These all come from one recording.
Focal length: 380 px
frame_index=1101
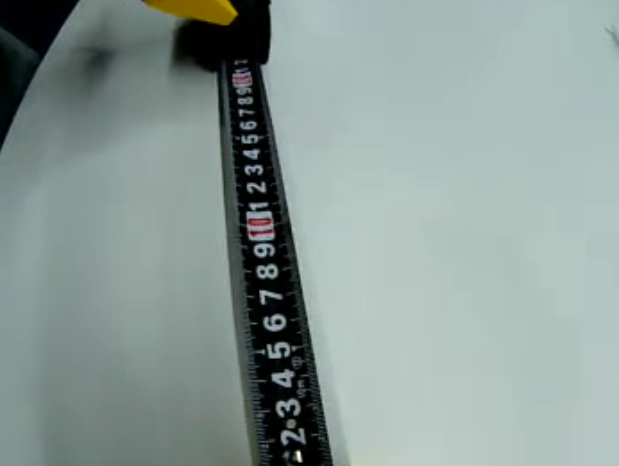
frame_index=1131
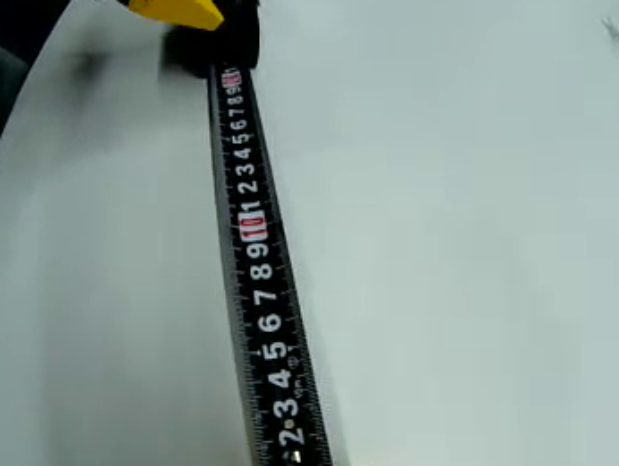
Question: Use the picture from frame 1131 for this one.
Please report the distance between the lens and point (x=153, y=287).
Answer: approx. 14.7 cm

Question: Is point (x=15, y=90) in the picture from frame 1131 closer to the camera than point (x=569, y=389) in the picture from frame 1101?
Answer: no

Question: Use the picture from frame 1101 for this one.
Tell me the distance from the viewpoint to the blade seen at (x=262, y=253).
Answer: approx. 13.7 cm

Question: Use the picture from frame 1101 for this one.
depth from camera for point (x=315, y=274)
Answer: approx. 15.0 cm

